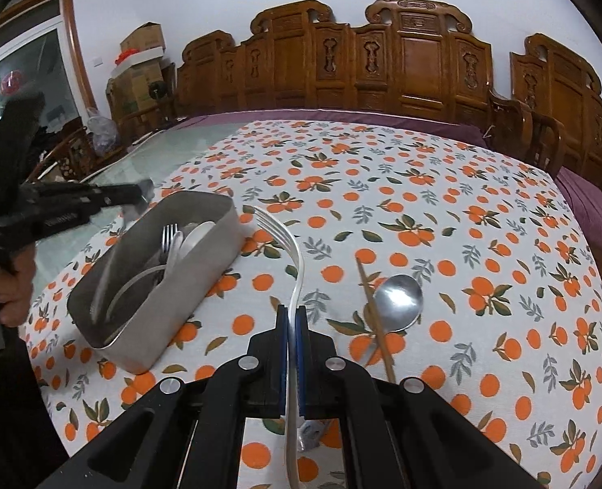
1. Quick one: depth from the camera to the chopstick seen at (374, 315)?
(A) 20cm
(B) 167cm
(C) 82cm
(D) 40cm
A
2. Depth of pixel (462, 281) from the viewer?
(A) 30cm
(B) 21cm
B
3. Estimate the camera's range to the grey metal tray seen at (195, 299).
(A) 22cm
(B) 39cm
A
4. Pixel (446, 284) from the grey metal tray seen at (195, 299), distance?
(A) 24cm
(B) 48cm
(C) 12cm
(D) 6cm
A
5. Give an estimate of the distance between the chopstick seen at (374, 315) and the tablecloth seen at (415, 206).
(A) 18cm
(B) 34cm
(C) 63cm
A
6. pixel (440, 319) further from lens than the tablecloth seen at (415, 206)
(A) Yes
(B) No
B
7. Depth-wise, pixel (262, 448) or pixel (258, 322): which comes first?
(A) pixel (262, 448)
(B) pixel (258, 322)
A
